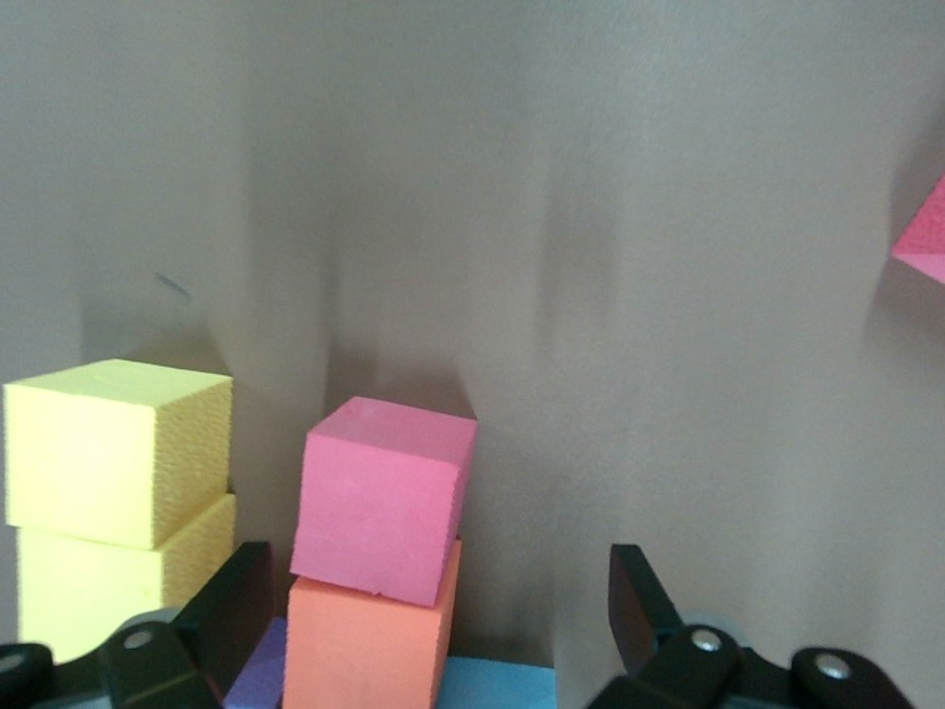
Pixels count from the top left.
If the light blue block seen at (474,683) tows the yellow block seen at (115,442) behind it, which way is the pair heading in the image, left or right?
right
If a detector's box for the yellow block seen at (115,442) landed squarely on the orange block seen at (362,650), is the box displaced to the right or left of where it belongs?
right
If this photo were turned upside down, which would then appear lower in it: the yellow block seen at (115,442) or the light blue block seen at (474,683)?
the yellow block
